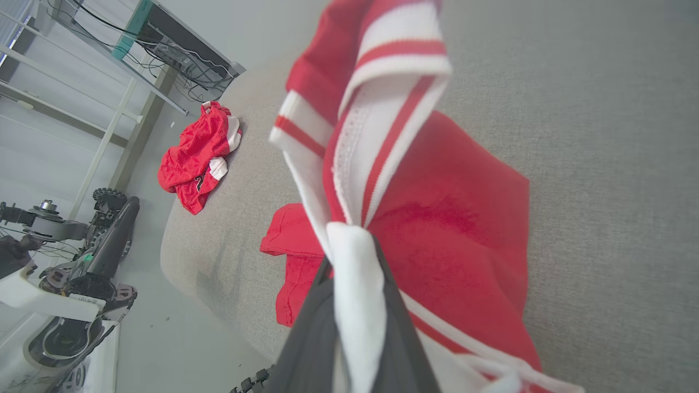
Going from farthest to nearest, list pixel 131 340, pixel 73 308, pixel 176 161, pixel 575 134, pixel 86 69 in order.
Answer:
pixel 86 69, pixel 131 340, pixel 176 161, pixel 73 308, pixel 575 134

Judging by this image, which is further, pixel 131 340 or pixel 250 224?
pixel 131 340

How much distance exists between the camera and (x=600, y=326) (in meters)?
0.153

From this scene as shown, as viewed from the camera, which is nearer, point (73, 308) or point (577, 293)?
point (577, 293)

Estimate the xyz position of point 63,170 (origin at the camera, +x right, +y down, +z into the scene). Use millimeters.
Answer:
(-1799, -163, 1627)

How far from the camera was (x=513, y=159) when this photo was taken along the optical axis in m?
0.207

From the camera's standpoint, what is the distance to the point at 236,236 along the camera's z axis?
39.4 centimetres

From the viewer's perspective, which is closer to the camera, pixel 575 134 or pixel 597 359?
pixel 597 359

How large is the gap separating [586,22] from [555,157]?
135 millimetres

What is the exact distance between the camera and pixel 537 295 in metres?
0.173

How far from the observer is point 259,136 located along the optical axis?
44.4cm

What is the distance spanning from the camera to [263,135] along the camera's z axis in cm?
43.7

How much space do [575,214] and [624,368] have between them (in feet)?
0.299

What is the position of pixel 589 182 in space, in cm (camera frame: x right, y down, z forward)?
(16.1, -0.9, 17.5)

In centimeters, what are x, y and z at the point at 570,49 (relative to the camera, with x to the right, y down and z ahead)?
(18.4, -12.1, 21.5)

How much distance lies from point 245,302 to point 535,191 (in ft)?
1.126

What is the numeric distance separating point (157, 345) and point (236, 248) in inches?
42.35

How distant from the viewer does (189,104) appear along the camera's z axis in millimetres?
1701

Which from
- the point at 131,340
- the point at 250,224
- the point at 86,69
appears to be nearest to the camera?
the point at 250,224

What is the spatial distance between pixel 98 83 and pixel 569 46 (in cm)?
240.9

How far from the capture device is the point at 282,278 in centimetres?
31.6

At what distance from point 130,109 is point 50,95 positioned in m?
0.417

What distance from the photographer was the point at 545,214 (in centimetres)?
18.3
